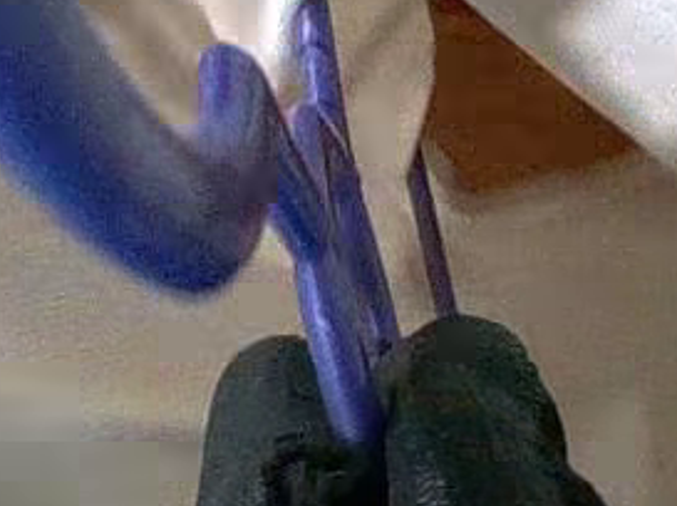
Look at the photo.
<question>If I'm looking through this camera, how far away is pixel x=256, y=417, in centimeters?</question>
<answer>approximately 7.5 centimeters</answer>
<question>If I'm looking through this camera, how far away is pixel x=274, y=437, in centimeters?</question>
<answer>approximately 7.2 centimeters</answer>
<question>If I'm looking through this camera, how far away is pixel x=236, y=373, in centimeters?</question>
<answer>approximately 8.6 centimeters</answer>
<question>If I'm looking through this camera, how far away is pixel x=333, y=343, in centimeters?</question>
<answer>approximately 8.1 centimeters</answer>
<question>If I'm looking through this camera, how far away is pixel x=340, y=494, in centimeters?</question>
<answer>approximately 7.0 centimeters</answer>
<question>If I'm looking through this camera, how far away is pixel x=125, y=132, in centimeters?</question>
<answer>approximately 5.7 centimeters</answer>
